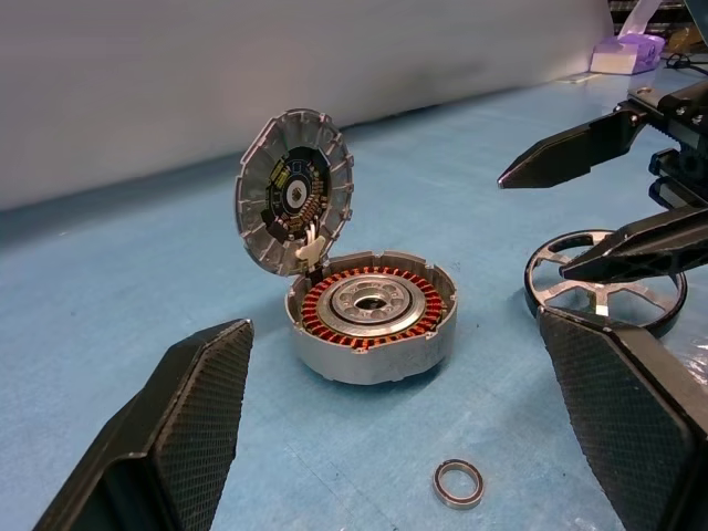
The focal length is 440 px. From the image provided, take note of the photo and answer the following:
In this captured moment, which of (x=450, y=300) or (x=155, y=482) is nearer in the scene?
(x=155, y=482)

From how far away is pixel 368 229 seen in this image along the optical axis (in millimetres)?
386

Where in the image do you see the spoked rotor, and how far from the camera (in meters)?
(607, 292), 0.243 meters

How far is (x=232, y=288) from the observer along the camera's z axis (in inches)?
12.33

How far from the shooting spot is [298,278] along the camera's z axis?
256 mm

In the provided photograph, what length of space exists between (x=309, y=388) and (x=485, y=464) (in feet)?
0.303

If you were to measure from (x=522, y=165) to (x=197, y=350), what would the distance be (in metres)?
0.194

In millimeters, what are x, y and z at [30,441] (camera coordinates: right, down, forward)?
(-154, 82, 206)

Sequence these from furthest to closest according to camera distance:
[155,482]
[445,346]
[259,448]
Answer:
[445,346] → [259,448] → [155,482]

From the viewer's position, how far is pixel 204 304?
29.7 centimetres

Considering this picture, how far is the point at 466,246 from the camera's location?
13.90 inches

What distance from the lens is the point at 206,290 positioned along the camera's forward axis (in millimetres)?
311

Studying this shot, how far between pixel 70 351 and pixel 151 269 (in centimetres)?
9.2

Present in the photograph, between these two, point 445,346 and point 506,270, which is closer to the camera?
point 445,346

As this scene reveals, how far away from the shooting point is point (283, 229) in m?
0.240

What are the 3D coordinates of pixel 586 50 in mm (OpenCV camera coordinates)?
(575, -547, 1068)

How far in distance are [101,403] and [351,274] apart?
15.1cm

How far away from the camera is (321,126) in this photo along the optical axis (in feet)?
0.767
